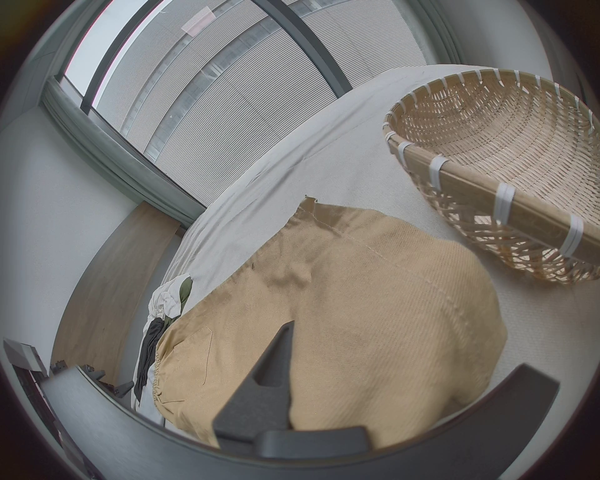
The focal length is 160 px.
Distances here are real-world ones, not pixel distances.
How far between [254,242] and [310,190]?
5.73 inches

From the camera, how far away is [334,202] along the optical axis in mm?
225

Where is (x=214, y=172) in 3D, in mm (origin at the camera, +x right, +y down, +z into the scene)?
(-646, -523, 1099)

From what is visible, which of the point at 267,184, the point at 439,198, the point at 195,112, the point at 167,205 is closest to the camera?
the point at 439,198

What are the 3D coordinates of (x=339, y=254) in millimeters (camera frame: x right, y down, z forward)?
(40, 14, 157)

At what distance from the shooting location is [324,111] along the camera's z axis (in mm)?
701

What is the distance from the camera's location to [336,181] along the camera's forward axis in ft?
0.82

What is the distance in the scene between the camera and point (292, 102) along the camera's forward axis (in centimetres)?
86.7

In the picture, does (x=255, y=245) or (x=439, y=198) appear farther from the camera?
(x=255, y=245)

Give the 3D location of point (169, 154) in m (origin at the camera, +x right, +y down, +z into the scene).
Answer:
(-0.990, -0.658, 0.937)

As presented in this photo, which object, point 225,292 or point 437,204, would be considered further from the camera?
point 225,292

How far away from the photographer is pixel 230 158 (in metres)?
1.06

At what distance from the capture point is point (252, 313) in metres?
0.18

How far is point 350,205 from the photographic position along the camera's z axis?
0.20 m

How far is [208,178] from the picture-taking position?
3.679ft

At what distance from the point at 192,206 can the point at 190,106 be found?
0.75 m

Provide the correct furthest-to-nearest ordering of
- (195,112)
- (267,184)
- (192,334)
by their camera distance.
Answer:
(195,112) > (267,184) > (192,334)

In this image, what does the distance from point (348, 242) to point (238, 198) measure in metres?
0.56

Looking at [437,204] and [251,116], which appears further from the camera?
[251,116]

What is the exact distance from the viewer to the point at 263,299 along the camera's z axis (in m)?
0.19

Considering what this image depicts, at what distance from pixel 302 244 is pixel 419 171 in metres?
0.15

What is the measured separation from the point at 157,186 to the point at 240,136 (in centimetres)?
73.2

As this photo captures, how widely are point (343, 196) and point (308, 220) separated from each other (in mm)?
61
